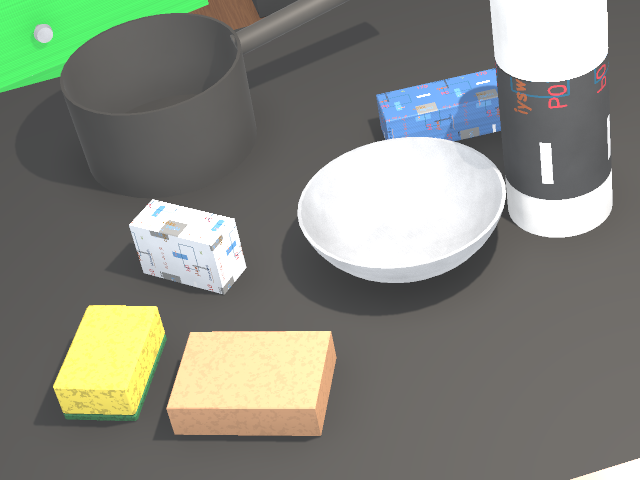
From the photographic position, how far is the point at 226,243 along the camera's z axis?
1169mm

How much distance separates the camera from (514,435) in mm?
1018

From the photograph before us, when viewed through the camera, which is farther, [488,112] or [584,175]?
[488,112]

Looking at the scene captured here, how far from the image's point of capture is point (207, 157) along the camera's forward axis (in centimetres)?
128.9

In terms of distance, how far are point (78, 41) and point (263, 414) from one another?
1.187 meters

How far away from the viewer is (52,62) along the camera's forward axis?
6.887ft

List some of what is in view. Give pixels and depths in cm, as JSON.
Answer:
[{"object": "bowl", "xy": [402, 208], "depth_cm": 122.8}]

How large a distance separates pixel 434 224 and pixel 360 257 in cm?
7.2

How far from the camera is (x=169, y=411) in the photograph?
3.452 feet

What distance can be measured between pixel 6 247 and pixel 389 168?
0.354m

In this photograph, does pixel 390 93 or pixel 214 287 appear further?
pixel 390 93

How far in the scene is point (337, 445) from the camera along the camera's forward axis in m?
1.036

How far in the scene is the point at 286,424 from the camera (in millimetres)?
1042

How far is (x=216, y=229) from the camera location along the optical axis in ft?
3.818

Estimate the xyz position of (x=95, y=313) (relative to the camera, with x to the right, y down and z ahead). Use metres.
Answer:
(-0.180, 0.059, 1.134)

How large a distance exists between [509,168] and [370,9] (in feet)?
1.315

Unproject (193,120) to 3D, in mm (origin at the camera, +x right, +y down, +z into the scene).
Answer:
(-112, -106, 1259)

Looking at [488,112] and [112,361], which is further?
[488,112]
